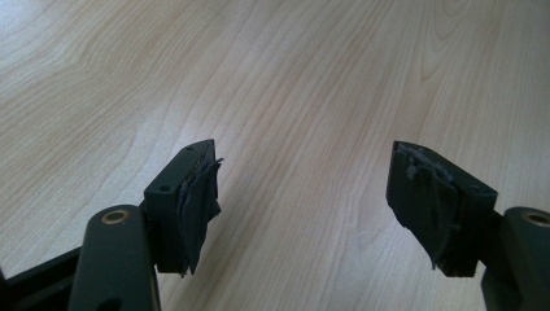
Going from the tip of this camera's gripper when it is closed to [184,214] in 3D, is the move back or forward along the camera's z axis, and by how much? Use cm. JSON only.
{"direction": "back", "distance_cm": 4.3}

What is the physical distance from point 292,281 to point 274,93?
10.2 cm

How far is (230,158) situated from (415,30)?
173 millimetres

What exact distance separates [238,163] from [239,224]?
31 mm

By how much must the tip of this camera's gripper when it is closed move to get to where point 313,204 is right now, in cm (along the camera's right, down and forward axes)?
(1.0, 2.4, 3.7)

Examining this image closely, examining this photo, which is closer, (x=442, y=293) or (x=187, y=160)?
(x=187, y=160)

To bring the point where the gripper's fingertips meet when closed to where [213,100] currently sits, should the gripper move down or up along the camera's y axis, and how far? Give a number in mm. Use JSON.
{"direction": "up", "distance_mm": 32}

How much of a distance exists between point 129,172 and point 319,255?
0.10 meters

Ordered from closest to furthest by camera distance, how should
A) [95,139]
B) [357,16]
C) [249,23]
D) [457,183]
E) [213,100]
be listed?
[457,183] < [95,139] < [213,100] < [249,23] < [357,16]

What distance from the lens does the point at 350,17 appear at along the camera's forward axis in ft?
0.66

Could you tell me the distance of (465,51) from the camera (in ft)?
0.71

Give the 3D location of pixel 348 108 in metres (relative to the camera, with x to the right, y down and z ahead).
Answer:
(0.045, -0.029, 0.174)

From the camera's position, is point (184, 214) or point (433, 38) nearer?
point (184, 214)

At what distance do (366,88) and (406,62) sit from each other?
4.3 centimetres

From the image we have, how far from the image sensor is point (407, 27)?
20.9cm

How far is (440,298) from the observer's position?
0.15 m

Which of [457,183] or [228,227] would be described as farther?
[228,227]

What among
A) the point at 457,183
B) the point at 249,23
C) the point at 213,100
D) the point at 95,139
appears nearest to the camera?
the point at 457,183

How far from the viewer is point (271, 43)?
6.97 inches

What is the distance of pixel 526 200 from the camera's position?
18.2 centimetres

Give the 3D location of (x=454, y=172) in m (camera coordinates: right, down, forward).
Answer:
(0.047, 0.005, 0.073)

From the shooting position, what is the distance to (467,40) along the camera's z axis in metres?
0.22

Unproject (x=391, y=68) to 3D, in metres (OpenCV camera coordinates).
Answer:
(0.080, -0.060, 0.192)

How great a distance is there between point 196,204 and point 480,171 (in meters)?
0.19

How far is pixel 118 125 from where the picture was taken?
0.459 ft

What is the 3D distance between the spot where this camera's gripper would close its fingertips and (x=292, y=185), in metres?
0.04

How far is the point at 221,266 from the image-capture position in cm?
12.9
